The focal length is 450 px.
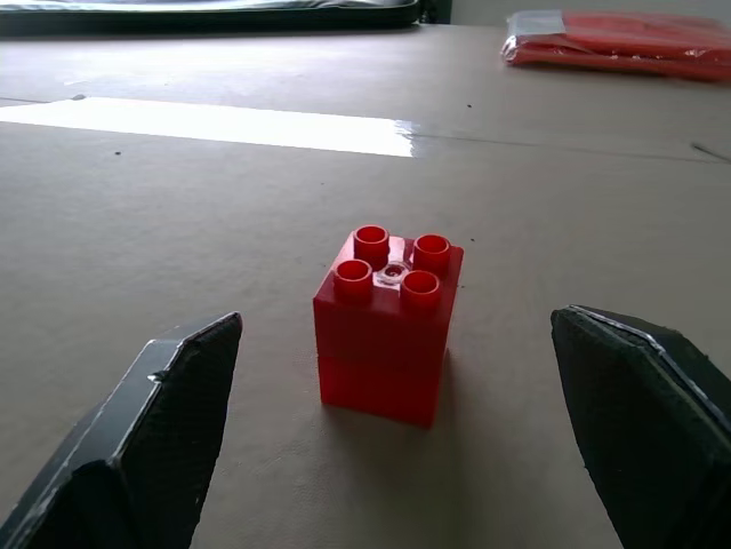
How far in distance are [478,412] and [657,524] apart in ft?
0.227

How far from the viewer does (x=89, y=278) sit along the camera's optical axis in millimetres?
178

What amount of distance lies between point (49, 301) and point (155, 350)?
0.125m

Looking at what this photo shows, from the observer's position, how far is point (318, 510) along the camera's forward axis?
0.110 m

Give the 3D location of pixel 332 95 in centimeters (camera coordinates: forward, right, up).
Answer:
(35.9, -2.0, 14.1)

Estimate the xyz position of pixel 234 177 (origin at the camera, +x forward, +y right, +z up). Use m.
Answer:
(0.243, -0.066, 0.052)

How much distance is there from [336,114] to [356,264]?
233 mm

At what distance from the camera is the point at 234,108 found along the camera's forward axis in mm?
335

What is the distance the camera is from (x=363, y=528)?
0.350 ft

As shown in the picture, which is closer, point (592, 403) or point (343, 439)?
point (592, 403)

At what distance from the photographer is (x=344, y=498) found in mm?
113

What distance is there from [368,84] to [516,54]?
0.164m

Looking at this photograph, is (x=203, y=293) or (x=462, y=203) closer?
(x=203, y=293)

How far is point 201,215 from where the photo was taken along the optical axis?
21.2 centimetres

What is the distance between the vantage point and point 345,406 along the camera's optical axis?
13.4cm

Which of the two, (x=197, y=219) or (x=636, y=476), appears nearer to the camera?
(x=636, y=476)

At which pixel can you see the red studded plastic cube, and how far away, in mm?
(388,326), 113 mm

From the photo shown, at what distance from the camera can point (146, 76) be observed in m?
0.404
